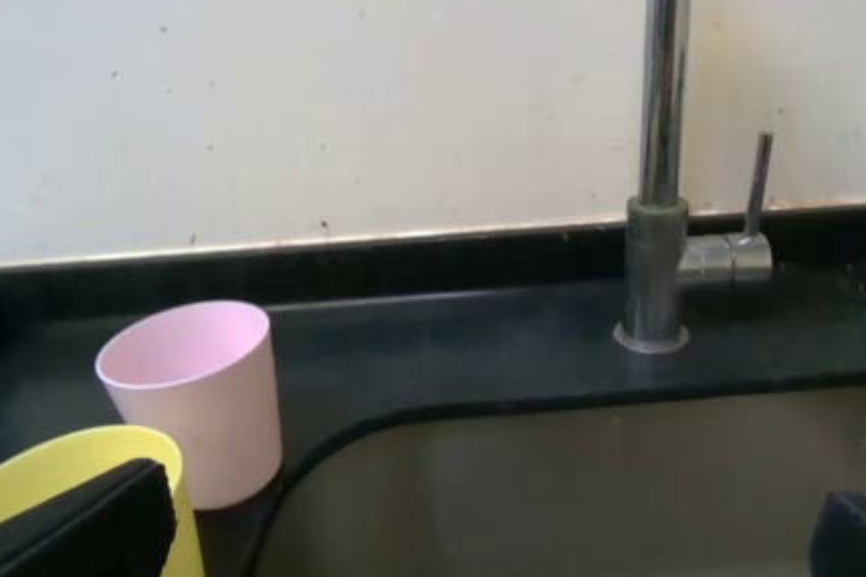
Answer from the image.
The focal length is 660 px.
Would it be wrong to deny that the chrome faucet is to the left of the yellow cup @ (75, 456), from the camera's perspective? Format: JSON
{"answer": "no"}

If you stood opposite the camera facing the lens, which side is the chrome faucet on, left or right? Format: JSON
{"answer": "left"}

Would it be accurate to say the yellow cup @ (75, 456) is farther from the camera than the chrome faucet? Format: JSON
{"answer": "no"}

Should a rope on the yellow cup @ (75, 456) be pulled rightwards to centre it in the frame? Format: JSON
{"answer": "yes"}

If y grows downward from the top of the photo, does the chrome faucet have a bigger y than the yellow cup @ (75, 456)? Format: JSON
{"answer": "no"}

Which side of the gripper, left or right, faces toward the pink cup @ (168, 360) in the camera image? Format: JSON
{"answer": "left"}

